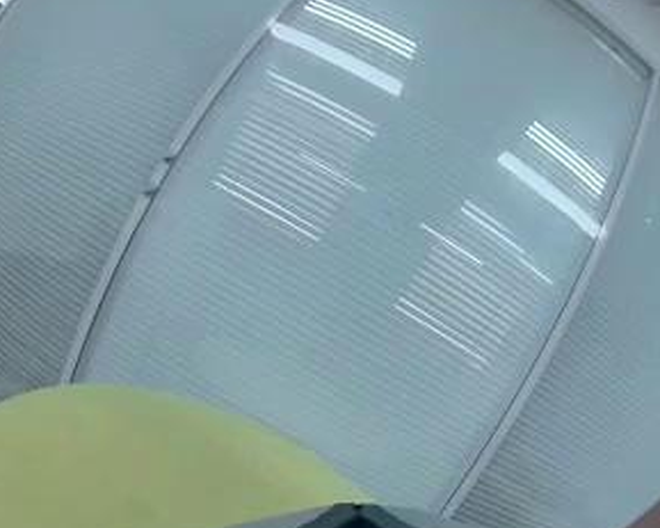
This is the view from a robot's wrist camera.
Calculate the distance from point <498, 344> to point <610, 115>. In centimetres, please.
84.1cm.
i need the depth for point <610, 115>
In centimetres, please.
90.0cm.
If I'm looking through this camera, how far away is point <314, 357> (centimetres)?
81.0cm.
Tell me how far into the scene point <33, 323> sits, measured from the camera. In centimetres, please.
81.9cm.
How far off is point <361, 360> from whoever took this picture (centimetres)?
80.7cm.
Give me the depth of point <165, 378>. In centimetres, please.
81.0cm.
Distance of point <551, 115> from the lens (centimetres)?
89.4cm.
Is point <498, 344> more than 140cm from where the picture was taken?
No.
